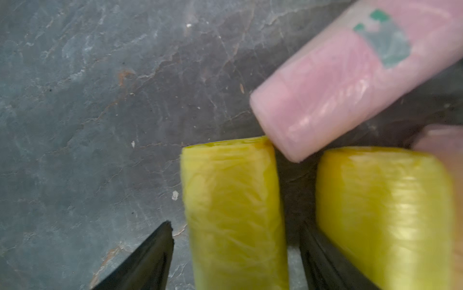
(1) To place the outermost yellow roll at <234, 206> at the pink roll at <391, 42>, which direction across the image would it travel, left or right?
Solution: right
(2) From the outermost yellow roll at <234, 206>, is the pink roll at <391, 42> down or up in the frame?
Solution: up
